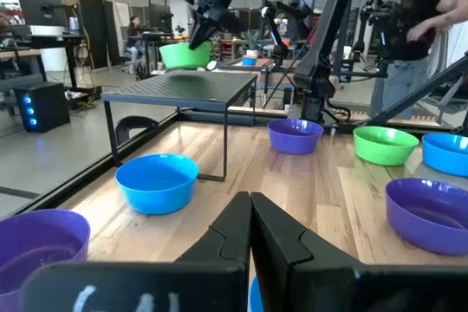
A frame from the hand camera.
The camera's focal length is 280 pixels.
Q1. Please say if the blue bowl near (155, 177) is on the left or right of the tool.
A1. left

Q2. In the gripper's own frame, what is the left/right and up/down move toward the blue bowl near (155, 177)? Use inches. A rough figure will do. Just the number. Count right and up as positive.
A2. (-5, -5)

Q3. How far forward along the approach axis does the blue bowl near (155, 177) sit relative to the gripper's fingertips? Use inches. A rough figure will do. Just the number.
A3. 13

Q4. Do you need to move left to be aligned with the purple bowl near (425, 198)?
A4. no

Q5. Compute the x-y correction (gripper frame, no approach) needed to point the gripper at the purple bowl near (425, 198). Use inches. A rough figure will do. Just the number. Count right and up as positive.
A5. (11, -5)

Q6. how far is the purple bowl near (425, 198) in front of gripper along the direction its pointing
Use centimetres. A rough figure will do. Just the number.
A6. 26

